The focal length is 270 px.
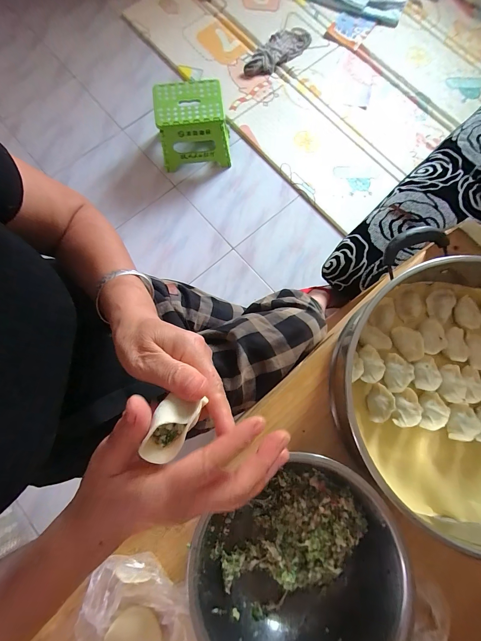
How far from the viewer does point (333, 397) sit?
1.287ft

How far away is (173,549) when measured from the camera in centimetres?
35.3

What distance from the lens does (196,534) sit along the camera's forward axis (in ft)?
0.96

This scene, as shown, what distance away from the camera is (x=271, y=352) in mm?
455

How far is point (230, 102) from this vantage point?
1260mm

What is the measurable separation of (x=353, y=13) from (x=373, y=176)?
2.558 feet

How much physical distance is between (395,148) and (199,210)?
3.087 ft

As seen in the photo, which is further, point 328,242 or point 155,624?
point 328,242

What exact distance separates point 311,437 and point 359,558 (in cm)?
14.6

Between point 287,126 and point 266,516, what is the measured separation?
59.79 inches

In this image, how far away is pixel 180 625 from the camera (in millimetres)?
297

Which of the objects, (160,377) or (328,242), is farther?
(328,242)

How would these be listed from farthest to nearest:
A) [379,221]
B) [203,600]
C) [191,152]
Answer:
[191,152], [379,221], [203,600]

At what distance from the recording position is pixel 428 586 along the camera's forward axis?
1.075ft

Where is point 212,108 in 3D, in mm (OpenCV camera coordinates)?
(-109, -814, 1051)

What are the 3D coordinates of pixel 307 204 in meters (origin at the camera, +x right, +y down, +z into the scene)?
(0.297, -0.515, 1.218)

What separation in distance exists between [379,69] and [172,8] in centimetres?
101.5

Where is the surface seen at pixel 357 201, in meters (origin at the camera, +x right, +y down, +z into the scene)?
(0.506, -0.514, 1.189)

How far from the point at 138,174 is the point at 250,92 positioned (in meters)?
0.66

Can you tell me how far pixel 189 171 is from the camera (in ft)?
3.94

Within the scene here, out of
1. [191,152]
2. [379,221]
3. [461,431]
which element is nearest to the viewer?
[461,431]

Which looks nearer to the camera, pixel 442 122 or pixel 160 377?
pixel 160 377

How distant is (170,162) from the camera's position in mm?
1178
